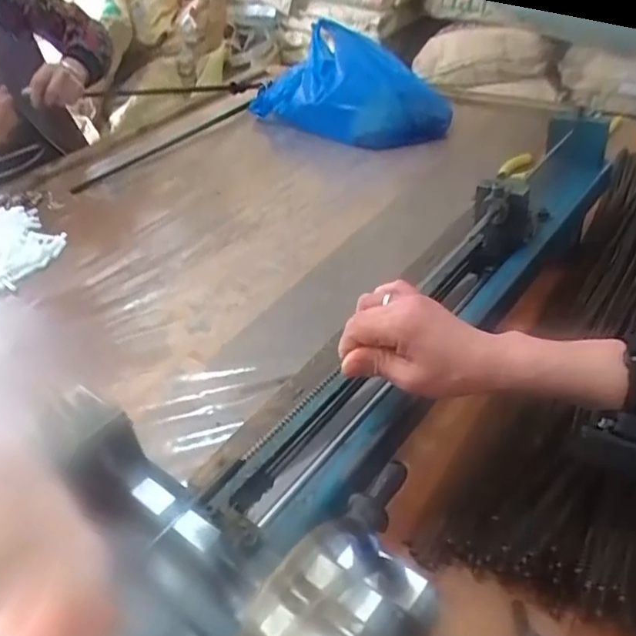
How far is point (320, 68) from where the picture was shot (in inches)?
40.52

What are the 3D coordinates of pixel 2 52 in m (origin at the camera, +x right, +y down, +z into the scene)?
(-0.600, -0.505, 1.133)

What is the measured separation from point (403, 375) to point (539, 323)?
0.301m

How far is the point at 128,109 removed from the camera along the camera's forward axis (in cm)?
178.2

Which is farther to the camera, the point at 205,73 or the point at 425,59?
the point at 205,73

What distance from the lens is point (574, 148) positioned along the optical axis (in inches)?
27.55

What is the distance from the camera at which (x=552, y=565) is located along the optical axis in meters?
0.419

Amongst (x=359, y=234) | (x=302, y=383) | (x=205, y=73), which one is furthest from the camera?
(x=205, y=73)

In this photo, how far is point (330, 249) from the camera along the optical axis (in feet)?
2.829

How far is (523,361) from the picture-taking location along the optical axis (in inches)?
16.71

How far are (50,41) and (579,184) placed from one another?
1015mm

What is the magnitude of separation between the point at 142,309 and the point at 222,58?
4.191 ft

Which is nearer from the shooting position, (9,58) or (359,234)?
(359,234)

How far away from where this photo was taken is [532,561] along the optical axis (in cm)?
42.2

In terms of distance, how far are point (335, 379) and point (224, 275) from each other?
1.275ft

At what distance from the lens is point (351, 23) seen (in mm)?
1597

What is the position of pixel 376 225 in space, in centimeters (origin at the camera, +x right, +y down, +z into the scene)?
(9.2, -14.6, 94.3)

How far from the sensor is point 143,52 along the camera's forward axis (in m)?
1.780

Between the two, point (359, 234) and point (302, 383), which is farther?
point (359, 234)

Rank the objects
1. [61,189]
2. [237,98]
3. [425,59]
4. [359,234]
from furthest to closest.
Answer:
1. [425,59]
2. [237,98]
3. [61,189]
4. [359,234]

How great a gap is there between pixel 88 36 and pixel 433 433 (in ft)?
3.408

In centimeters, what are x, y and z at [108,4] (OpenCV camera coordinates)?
(-61.0, -91.2, 173.0)

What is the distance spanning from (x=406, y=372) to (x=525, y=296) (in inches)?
10.59
